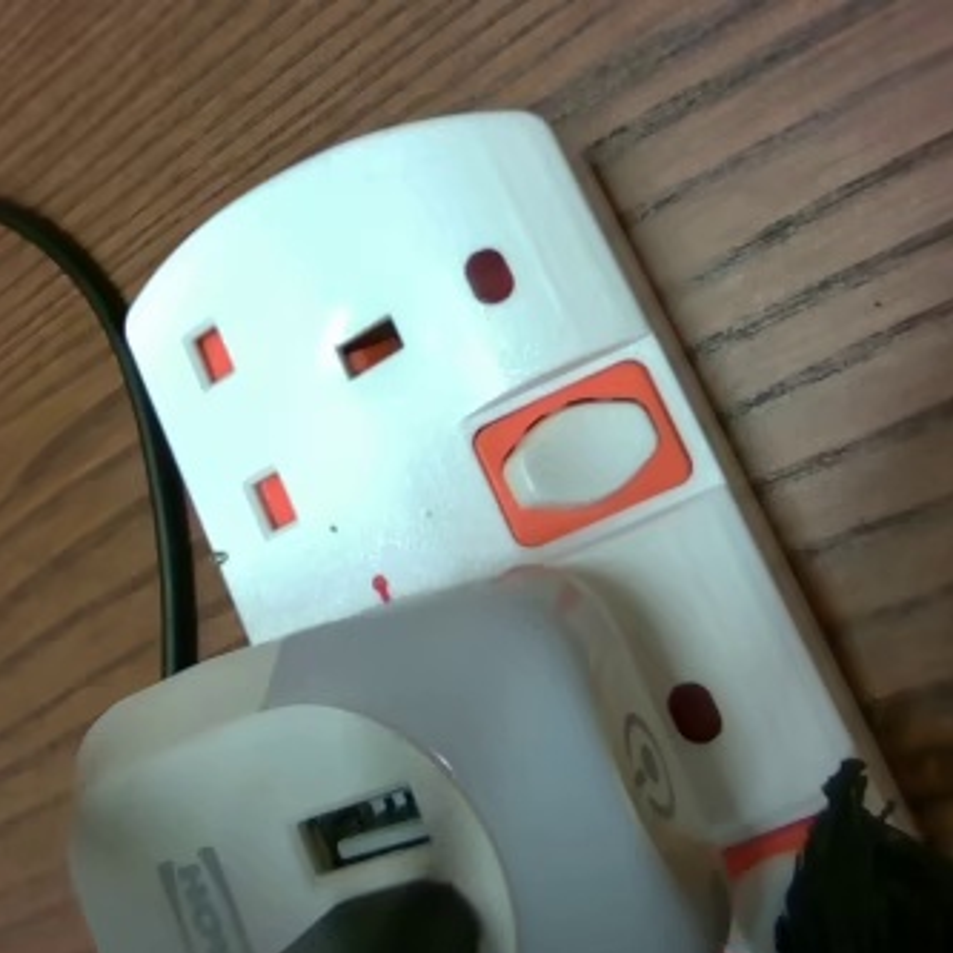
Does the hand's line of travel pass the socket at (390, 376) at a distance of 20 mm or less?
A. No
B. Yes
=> A. No
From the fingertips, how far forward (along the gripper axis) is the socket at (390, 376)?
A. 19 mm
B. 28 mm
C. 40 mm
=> C. 40 mm
